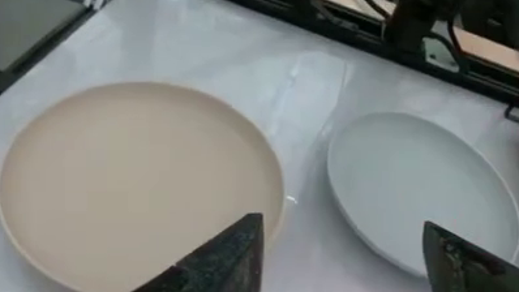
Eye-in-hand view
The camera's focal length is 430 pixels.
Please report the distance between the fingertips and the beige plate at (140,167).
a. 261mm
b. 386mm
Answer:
a
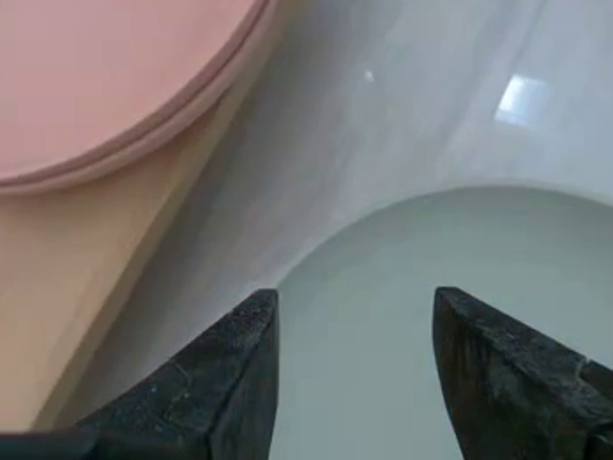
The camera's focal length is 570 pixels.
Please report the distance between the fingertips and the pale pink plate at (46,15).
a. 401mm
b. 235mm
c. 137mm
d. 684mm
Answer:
b
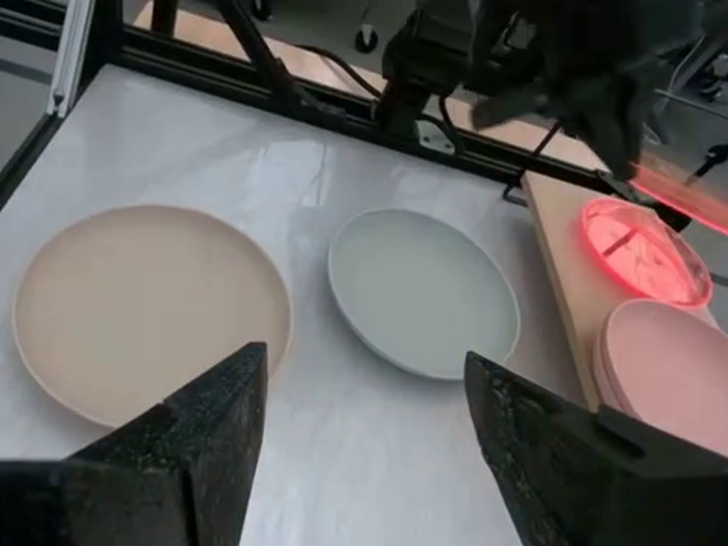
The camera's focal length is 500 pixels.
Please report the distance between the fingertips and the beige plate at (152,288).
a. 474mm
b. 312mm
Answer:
b
